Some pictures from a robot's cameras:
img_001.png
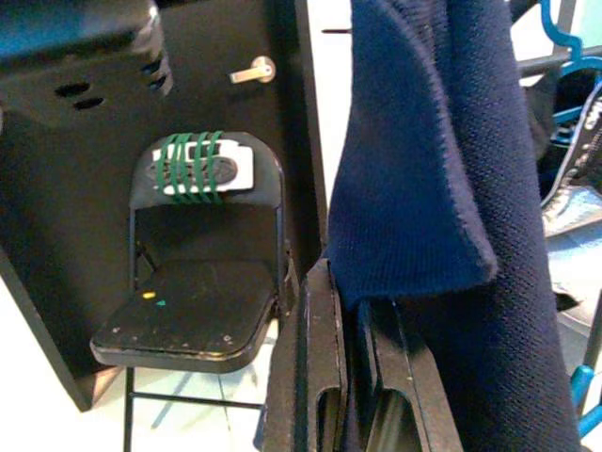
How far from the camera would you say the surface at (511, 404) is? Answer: around 3.0 inches
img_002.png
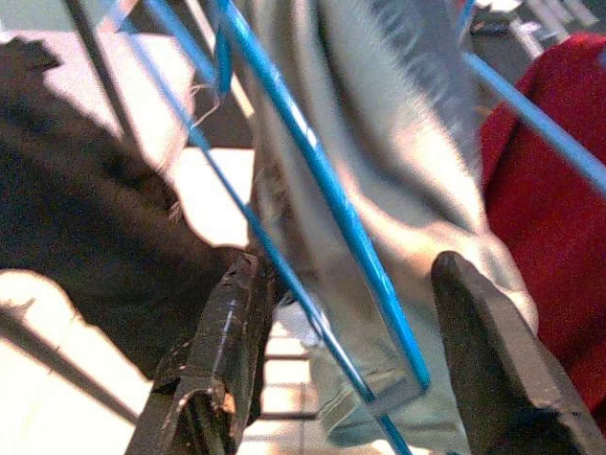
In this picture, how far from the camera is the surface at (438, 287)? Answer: around 3.9 inches
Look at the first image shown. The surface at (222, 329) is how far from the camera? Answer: around 28.5 inches
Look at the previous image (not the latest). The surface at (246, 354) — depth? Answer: around 26.8 inches
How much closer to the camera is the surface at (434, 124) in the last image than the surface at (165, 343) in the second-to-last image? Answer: 23.6 inches
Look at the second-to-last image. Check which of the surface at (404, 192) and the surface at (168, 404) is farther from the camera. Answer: the surface at (168, 404)
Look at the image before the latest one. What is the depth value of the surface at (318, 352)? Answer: around 2.8 inches
